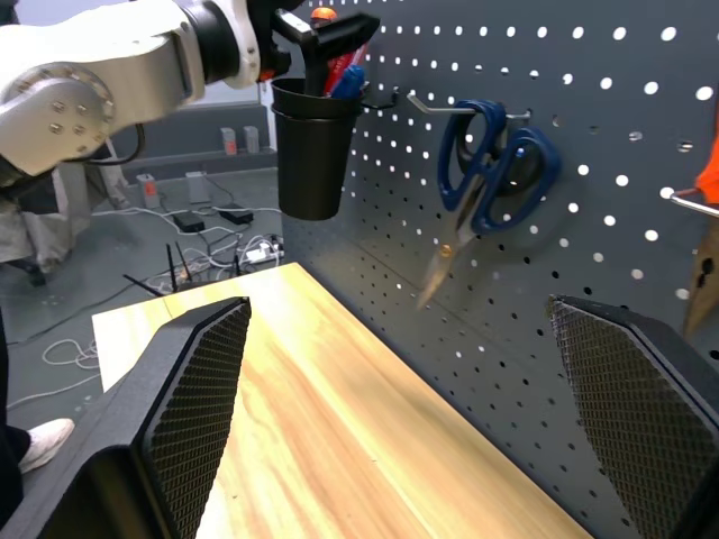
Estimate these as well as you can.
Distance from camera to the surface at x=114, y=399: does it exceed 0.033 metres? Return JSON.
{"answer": true}
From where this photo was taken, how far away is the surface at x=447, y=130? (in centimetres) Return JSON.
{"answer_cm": 35}
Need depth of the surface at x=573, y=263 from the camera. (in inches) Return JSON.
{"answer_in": 12}
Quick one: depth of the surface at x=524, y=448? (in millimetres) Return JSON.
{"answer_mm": 401}
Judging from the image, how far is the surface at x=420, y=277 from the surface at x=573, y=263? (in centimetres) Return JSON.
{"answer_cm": 18}
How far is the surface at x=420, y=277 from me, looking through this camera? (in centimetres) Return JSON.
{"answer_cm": 46}
